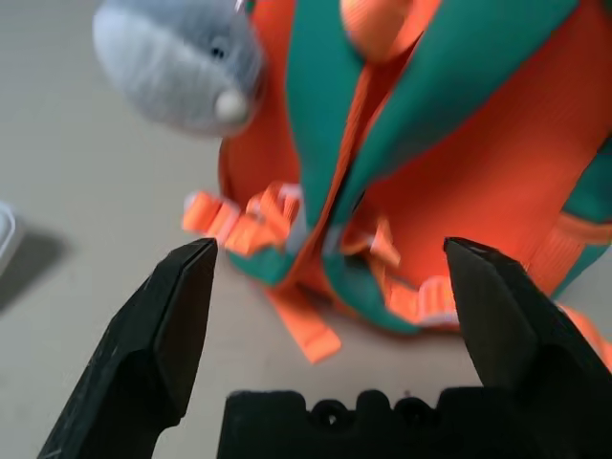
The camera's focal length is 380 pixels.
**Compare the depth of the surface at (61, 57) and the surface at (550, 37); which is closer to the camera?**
the surface at (550, 37)

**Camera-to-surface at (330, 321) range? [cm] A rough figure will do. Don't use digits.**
twenty-eight centimetres

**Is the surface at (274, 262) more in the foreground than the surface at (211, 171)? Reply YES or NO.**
YES

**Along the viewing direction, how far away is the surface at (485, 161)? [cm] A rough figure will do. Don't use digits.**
nineteen centimetres

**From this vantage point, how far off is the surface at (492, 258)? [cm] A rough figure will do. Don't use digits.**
ten centimetres

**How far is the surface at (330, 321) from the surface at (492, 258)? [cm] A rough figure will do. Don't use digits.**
nineteen centimetres

